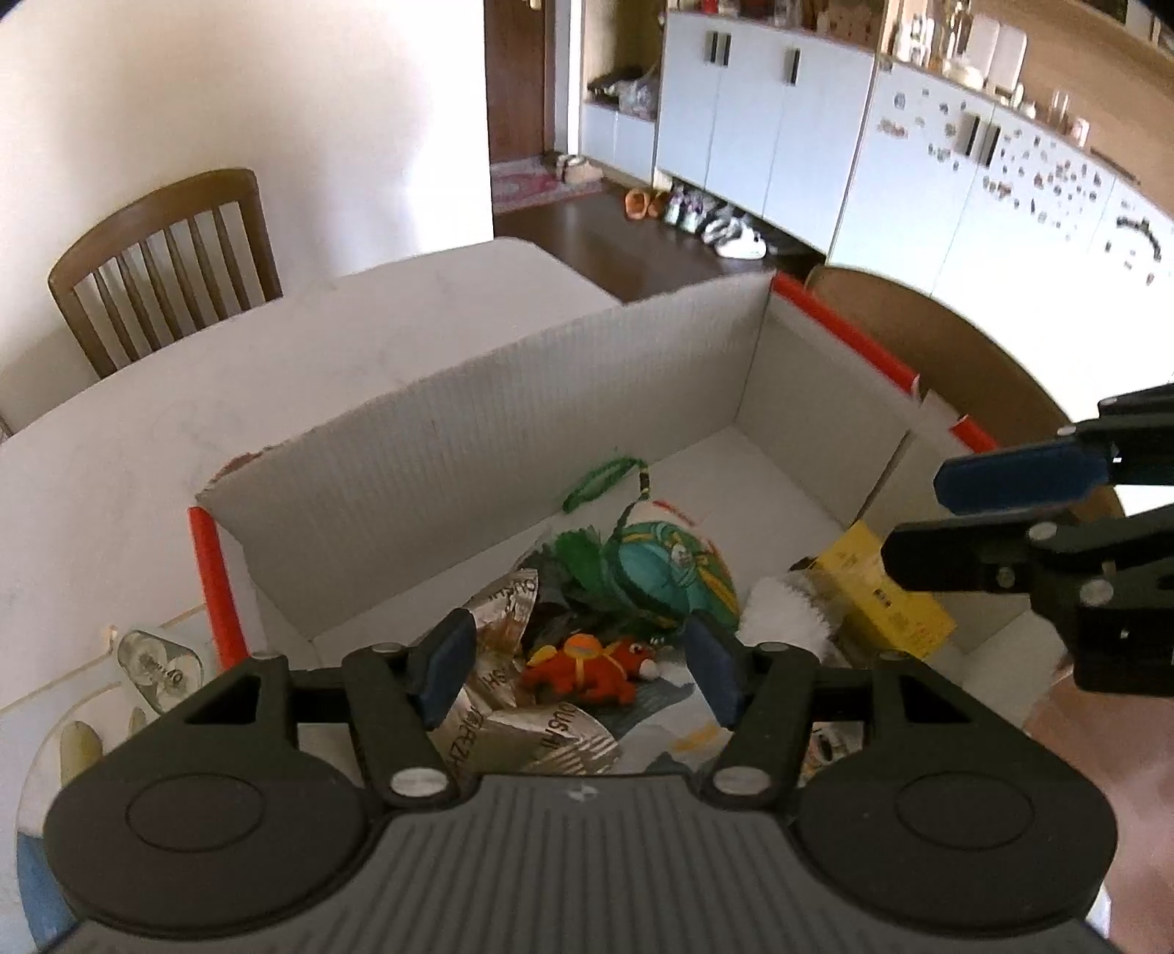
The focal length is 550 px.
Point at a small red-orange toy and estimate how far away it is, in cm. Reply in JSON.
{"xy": [585, 671], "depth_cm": 19.0}
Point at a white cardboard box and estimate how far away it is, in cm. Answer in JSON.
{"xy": [772, 422], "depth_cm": 30.3}
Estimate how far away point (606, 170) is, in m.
2.519
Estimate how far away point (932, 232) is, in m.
1.330
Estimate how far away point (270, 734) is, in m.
0.064
